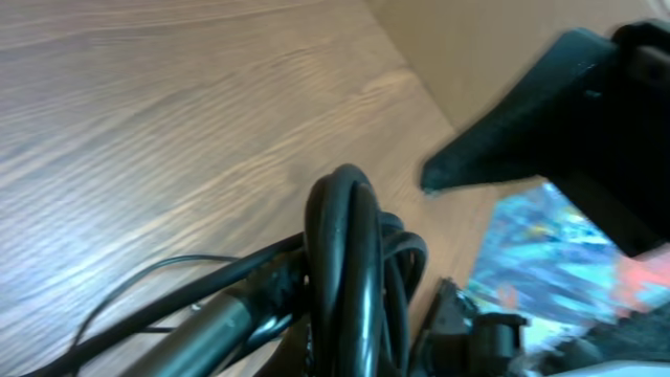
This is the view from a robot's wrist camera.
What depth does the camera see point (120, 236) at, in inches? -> That's 13.2 inches.
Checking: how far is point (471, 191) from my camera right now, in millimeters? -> It's roughly 817 millimeters from the lens.
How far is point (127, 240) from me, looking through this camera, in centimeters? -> Somewhere near 33.7 centimeters.
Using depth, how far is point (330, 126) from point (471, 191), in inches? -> ~16.6 inches
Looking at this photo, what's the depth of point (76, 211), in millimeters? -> Looks like 321 millimeters.
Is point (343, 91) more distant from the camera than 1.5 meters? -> nope
